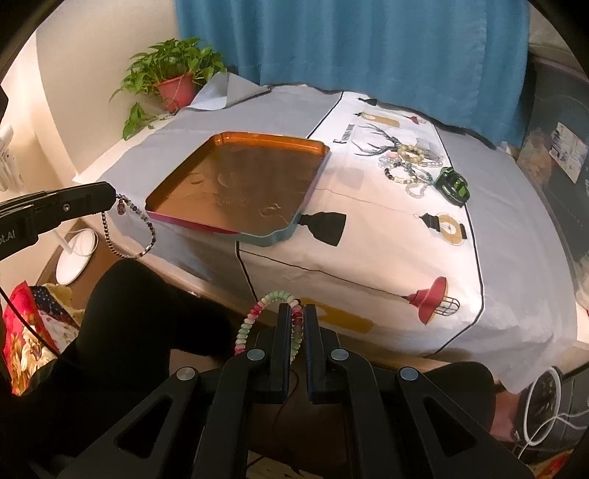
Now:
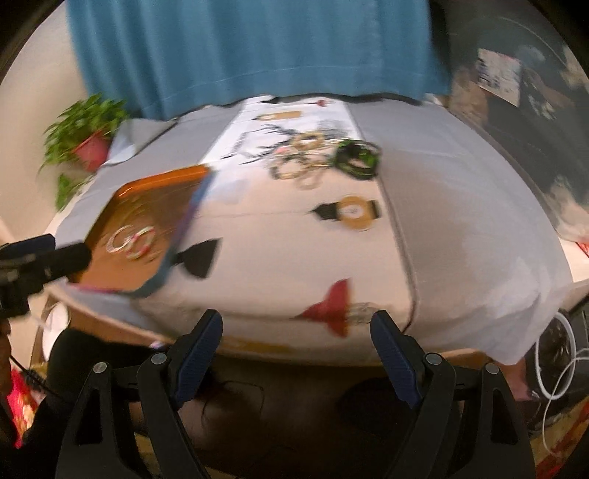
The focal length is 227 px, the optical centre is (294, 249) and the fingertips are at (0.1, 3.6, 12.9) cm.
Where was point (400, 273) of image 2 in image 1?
[475, 284]
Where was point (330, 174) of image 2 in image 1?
[431, 191]
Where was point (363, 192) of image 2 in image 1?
[454, 215]
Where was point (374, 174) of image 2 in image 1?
[463, 202]
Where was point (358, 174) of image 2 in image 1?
[452, 199]
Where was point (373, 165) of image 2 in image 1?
[463, 195]
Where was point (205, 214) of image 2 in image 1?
[328, 188]
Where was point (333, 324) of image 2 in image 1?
[422, 310]
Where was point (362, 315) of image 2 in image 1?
[449, 308]
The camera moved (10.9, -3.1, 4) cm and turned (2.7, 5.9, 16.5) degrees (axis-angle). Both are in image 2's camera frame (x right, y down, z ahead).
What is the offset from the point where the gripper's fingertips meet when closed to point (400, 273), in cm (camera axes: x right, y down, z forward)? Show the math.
In image 1: (475, 284)
Lens distortion: too large to triangulate
Depth by eye ~ 19.8 cm
Right of the camera ~ 10.0 cm
Down from the camera ~ 2.3 cm
Offset = (right, down, depth) - fingertips = (10.0, 2.3, 19.8) - (0.1, 3.6, 12.9) = (9.9, -1.3, 6.9) cm
Between the fingers? no
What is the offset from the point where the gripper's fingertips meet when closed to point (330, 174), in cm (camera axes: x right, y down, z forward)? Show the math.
In image 1: (431, 191)
Lens distortion: too large to triangulate
Depth by eye ~ 30.9 cm
Right of the camera ~ 5.1 cm
Down from the camera ~ -10.7 cm
Offset = (right, down, depth) - fingertips = (5.1, -10.7, 30.9) - (0.1, 3.6, 12.9) = (5.0, -14.3, 18.0) cm
Between the fingers? no
